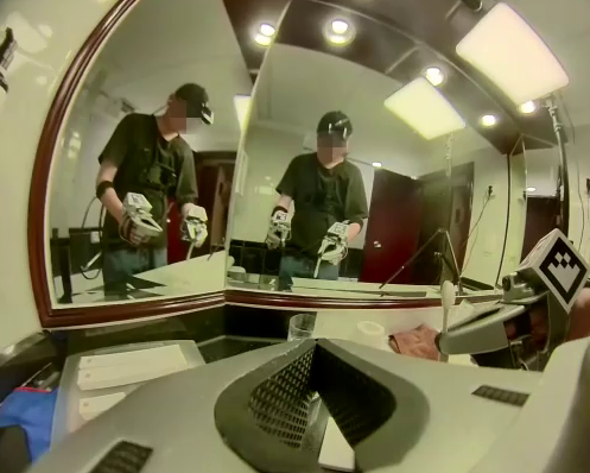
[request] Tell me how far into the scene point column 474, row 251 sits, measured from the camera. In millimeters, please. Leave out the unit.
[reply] 1085
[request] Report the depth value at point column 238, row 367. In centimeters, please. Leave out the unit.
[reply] 6.4
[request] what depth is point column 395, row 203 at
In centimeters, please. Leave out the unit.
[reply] 187.9
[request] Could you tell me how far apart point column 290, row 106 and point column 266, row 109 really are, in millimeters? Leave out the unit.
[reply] 248
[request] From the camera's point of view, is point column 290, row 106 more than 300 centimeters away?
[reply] No
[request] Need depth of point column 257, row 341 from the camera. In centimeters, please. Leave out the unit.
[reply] 41.7
